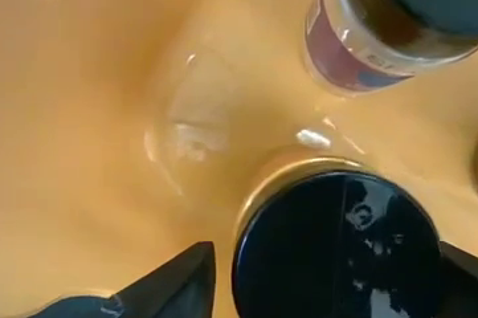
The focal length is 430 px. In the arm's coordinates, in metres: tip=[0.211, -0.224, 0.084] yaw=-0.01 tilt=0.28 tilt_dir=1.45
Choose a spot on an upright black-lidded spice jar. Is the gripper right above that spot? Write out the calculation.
Upright black-lidded spice jar: pixel (334, 273)
Spot straight below the gripper: (331, 262)
Gap right in the picture: about -0.001 m
Gap up in the picture: about 0.001 m
Picture right, in the arm's axes = (cos(yaw), sin(yaw)) = (cos(-0.01), sin(-0.01)) = (1.000, -0.010)
Picture up, in the arm's axes = (-sin(yaw), cos(yaw)) = (0.010, 1.000)
Move = gap right * picture right + gap up * picture up = -0.001 * (1.000, -0.010) + 0.001 * (0.010, 1.000) = (-0.001, 0.001) m
Goal = tip + move = (0.211, -0.224) + (-0.001, 0.001) = (0.210, -0.223) m
Length of the move = sqrt((-0.001)^2 + 0.001^2) = 0.001 m
Lined up (within 0.02 m)? 0.001 < 0.02, so yes
